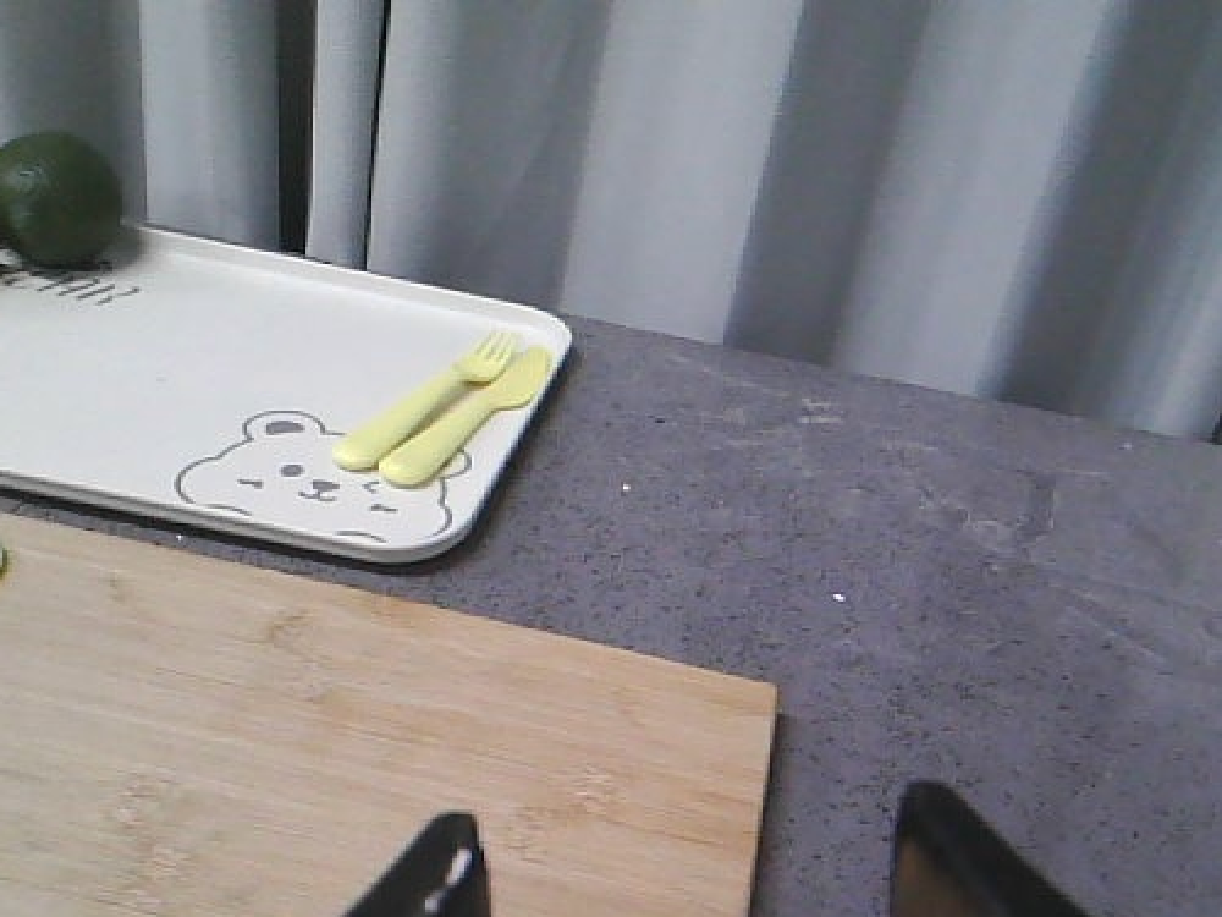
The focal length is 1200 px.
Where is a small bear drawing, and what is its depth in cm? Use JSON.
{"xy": [279, 478], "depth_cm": 52.2}
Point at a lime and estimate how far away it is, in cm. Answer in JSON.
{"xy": [52, 189], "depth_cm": 62.4}
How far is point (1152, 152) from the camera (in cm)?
69.0
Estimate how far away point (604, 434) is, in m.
0.613
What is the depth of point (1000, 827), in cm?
41.7
